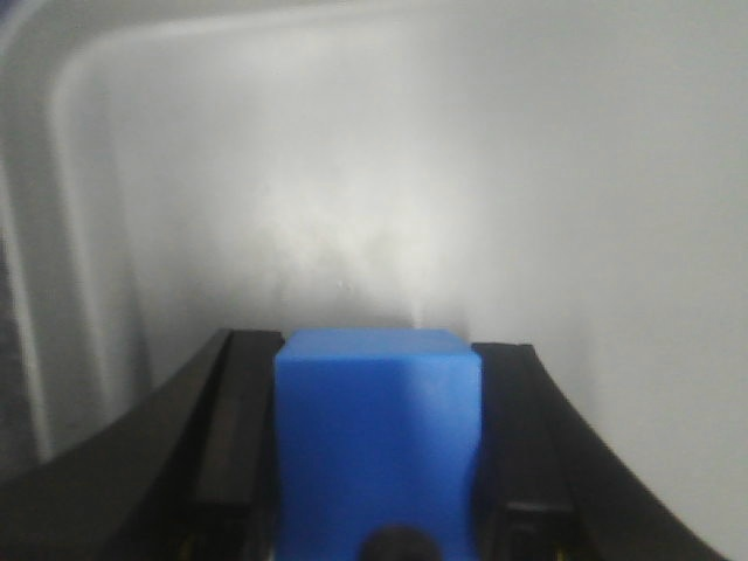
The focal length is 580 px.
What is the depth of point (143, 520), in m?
0.062
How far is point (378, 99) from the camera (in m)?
0.154
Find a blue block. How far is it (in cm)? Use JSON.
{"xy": [378, 406], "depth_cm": 9.2}
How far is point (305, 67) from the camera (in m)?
0.154
